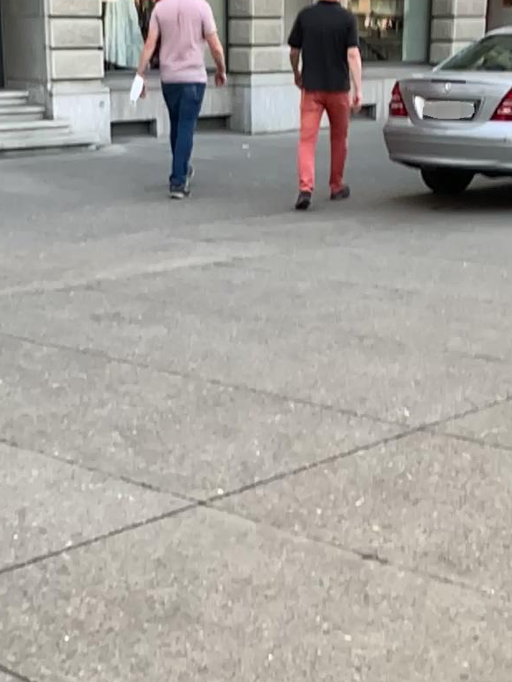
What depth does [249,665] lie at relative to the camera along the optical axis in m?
3.16

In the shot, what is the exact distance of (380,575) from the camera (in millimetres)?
3702

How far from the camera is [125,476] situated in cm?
452

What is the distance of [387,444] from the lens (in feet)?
15.9
